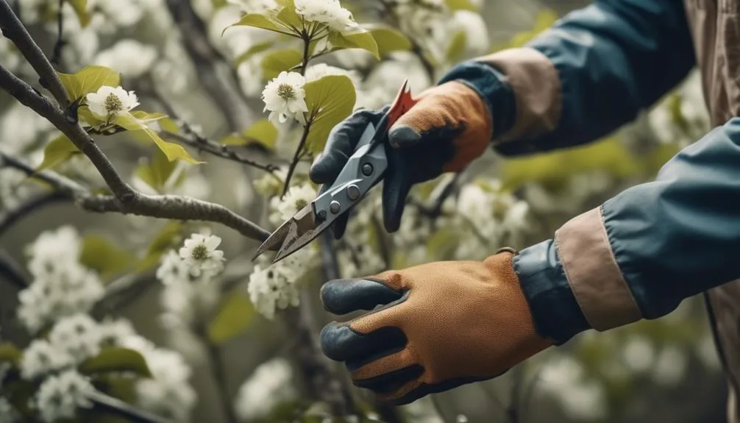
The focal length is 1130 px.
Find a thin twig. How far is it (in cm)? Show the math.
Pixel: (296, 158)
Opposite edges: (282, 196), (310, 121)
Size in the image = sqrt((310 - 282)^2 + (196 - 121)^2) = 80 px
True size ≈ 6.5 cm
Distance from the camera = focal length * true size / size in the image = 1130 * 6.5 / 80 = 91.8 cm
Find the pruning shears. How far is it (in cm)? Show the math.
Pixel: (343, 186)
Opposite edges: (274, 262), (415, 101)
Size in the image = sqrt((415 - 274)^2 + (262 - 101)^2) = 214 px
True size ≈ 16.4 cm
Distance from the camera = focal length * true size / size in the image = 1130 * 16.4 / 214 = 86.6 cm
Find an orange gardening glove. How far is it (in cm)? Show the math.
Pixel: (429, 326)
Opposite edges: (321, 339), (529, 315)
Size in the image = sqrt((529 - 321)^2 + (339 - 315)^2) = 209 px
True size ≈ 15.8 cm
Distance from the camera = focal length * true size / size in the image = 1130 * 15.8 / 209 = 85.4 cm
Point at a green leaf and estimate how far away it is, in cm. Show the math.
Pixel: (154, 137)
Opposite edges: (117, 116), (199, 163)
Size in the image = sqrt((199 - 117)^2 + (163 - 116)^2) = 95 px
True size ≈ 7.0 cm
Distance from the camera = focal length * true size / size in the image = 1130 * 7.0 / 95 = 83.3 cm
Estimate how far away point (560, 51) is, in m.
1.131
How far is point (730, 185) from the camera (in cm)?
82.8
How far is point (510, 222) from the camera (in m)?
1.252
